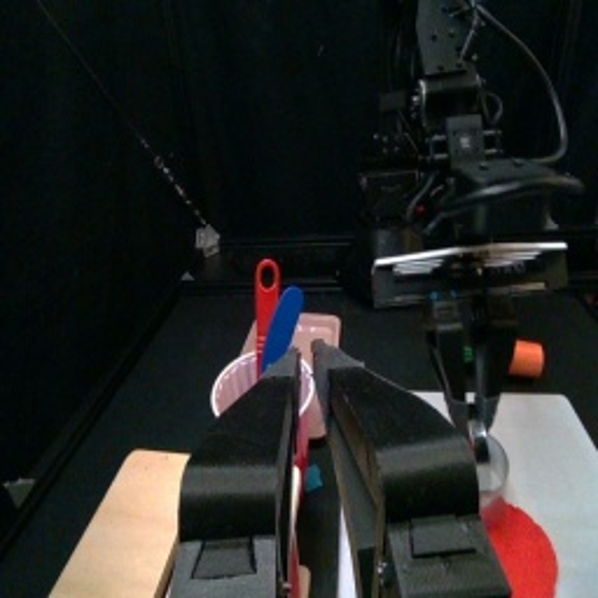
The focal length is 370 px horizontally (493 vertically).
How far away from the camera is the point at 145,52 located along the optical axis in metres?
0.631

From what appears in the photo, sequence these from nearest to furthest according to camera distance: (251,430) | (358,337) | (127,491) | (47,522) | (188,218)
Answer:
(251,430) < (127,491) < (47,522) < (358,337) < (188,218)

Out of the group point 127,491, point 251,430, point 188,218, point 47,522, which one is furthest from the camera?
point 188,218

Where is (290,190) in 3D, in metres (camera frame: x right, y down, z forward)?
(-0.018, -0.181, 0.804)

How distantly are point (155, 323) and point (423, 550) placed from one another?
611mm

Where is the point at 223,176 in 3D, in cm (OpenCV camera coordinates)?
(-16.8, -20.6, 81.0)

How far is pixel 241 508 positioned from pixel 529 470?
15.20 inches

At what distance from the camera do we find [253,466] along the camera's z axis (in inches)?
2.89

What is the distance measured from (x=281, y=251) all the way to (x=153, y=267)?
264mm

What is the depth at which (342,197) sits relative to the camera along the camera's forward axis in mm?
795

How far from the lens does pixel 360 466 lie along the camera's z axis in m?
0.087

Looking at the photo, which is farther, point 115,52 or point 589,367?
point 115,52

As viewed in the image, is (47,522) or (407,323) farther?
(407,323)

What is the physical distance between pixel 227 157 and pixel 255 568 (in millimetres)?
791

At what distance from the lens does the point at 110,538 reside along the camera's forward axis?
242 millimetres

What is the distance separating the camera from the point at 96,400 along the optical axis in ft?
1.596

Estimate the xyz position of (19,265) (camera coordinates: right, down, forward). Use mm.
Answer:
(-311, -29, 403)

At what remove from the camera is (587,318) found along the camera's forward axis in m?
0.512

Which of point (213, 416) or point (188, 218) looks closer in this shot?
point (213, 416)

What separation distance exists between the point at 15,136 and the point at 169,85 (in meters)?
0.355

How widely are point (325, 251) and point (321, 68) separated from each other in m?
0.269

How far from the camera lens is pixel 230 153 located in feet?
2.597

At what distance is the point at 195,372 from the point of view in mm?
530
